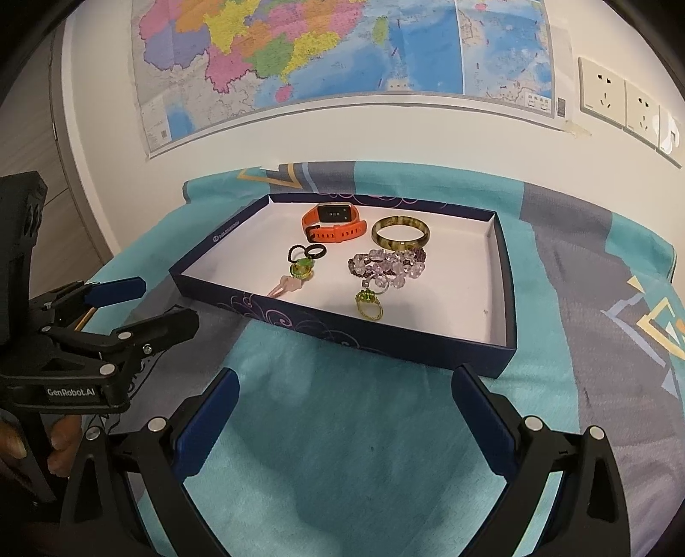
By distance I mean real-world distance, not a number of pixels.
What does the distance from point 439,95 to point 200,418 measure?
407 millimetres

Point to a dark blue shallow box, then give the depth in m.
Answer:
(343, 334), 0.167 m

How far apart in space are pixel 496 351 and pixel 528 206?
289 mm

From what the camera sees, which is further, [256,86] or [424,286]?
[256,86]

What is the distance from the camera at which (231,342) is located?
0.622 ft

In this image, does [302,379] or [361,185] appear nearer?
[302,379]

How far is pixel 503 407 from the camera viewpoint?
72mm

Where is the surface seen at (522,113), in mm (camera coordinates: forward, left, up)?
(226, -239, 246)

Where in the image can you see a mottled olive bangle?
(400,233)

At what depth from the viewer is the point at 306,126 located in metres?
0.361

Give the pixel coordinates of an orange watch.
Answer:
(334, 222)

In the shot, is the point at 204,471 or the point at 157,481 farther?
the point at 204,471

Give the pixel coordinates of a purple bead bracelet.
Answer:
[388,263]

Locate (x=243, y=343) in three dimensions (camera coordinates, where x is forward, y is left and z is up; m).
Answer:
(0.187, 0.076, -0.036)

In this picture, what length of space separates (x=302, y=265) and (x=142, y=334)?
6.22 inches

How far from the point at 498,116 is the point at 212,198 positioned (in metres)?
0.553

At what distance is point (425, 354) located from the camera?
0.490 feet

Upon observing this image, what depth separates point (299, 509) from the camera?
10.0cm

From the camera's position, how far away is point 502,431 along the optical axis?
0.063 m

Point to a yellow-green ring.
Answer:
(368, 305)

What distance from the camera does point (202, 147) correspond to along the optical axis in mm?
451

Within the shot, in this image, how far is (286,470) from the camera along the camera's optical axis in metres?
0.117
